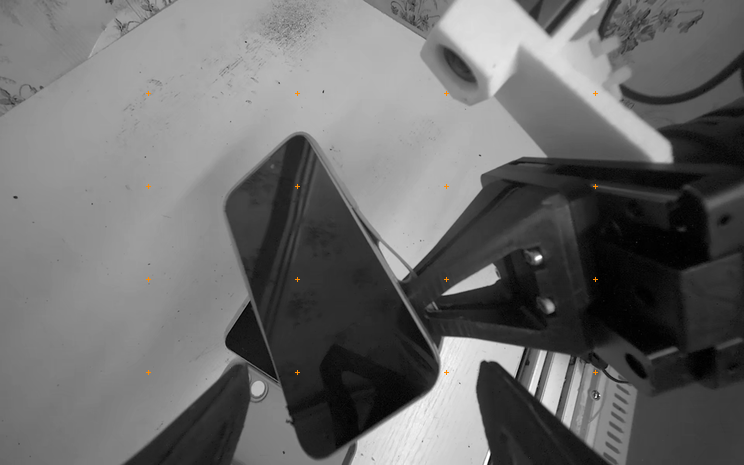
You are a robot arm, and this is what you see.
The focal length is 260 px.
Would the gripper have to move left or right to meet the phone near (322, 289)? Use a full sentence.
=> With the gripper as reference, the phone near (322, 289) sits to the left.
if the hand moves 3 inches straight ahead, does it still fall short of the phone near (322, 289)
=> nope
